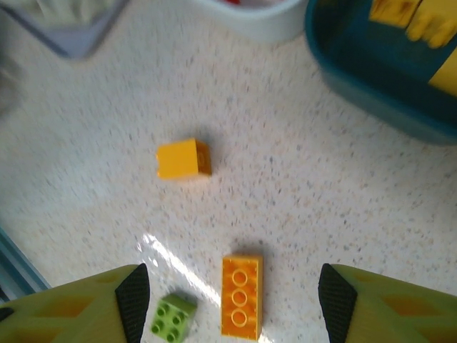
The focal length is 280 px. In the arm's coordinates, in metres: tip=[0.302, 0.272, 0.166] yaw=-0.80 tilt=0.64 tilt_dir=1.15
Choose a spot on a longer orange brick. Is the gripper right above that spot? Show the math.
Longer orange brick: pixel (242, 294)
Going straight down, the gripper lands at: (281, 237)
Offset right in the image ≈ -0.031 m
Offset up in the image ≈ -0.045 m
Image right, in the arm's axes = (cos(yaw), sin(yaw)) = (cos(-0.80), sin(-0.80)) = (0.697, -0.717)
Image up, in the arm's axes = (-sin(yaw), cos(yaw)) = (0.717, 0.697)
Move = offset right * image right + offset up * image up = -0.031 * (0.697, -0.717) + (-0.045) * (0.717, 0.697) = (-0.054, -0.009) m
New position = tip + move = (0.302, 0.272) + (-0.054, -0.009) = (0.248, 0.263) m
Length of the move = sqrt((-0.054)^2 + (-0.009)^2) = 0.055 m
Lined up (within 0.02 m)? 0.055 >= 0.02, so no
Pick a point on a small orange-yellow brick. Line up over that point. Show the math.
Small orange-yellow brick: pixel (183, 158)
Going straight down, the gripper lands at: (281, 237)
Offset right in the image ≈ -0.080 m
Offset up in the image ≈ 0.070 m
Image right, in the arm's axes = (cos(yaw), sin(yaw)) = (cos(-0.80), sin(-0.80)) = (0.697, -0.717)
Image up, in the arm's axes = (-sin(yaw), cos(yaw)) = (0.717, 0.697)
Move = offset right * image right + offset up * image up = -0.080 * (0.697, -0.717) + 0.070 * (0.717, 0.697) = (-0.006, 0.106) m
New position = tip + move = (0.302, 0.272) + (-0.006, 0.106) = (0.296, 0.378) m
Length of the move = sqrt((-0.006)^2 + 0.106^2) = 0.106 m
Lined up already (within 0.02 m)? 0.106 >= 0.02, so no
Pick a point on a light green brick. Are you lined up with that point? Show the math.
Light green brick: pixel (172, 316)
Going straight down, the gripper lands at: (281, 237)
Offset right in the image ≈ -0.094 m
Offset up in the image ≈ -0.069 m
Image right, in the arm's axes = (cos(yaw), sin(yaw)) = (cos(-0.80), sin(-0.80)) = (0.697, -0.717)
Image up, in the arm's axes = (-sin(yaw), cos(yaw)) = (0.717, 0.697)
Move = offset right * image right + offset up * image up = -0.094 * (0.697, -0.717) + (-0.069) * (0.717, 0.697) = (-0.115, 0.019) m
New position = tip + move = (0.302, 0.272) + (-0.115, 0.019) = (0.187, 0.291) m
Length of the move = sqrt((-0.115)^2 + 0.019^2) = 0.117 m
Lined up (within 0.02 m)? 0.117 >= 0.02, so no
